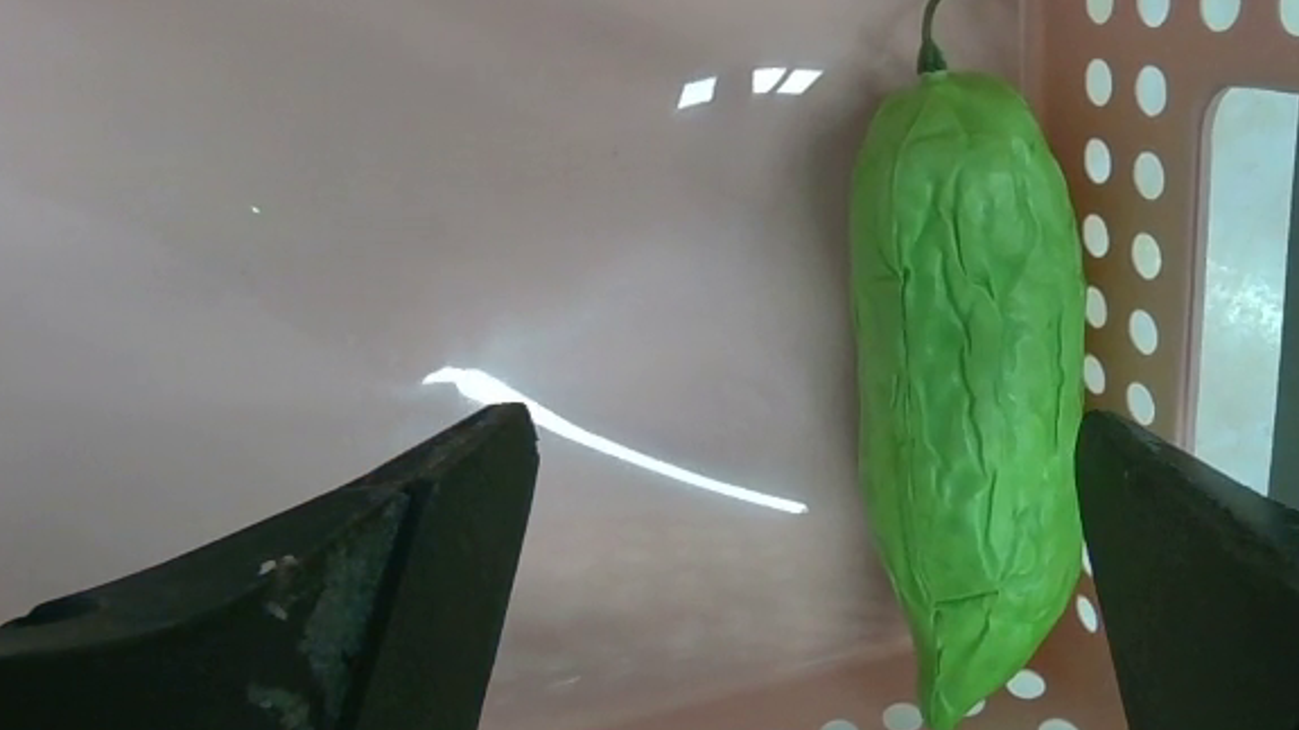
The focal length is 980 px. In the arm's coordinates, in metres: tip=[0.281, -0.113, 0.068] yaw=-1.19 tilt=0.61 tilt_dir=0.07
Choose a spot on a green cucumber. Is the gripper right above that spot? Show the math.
Green cucumber: at (963, 242)
Going straight down, the gripper lands at: (742, 329)
Error right in the image ≈ 0.031 m
Error up in the image ≈ 0.026 m
Image right, in the arm's axes = (cos(yaw), sin(yaw)) = (cos(-1.19), sin(-1.19)) = (0.372, -0.928)
Image up, in the arm's axes = (-sin(yaw), cos(yaw)) = (0.928, 0.372)
Move = error right · image right + error up · image up = 0.031 · (0.372, -0.928) + 0.026 · (0.928, 0.372) = (0.036, -0.019) m
Target = tip + move = (0.281, -0.113) + (0.036, -0.019) = (0.317, -0.132) m
Length of the move = √(0.036² + (-0.019)²) = 0.041 m
Lined up (within 0.02 m)? 0.041 ≥ 0.02, so no
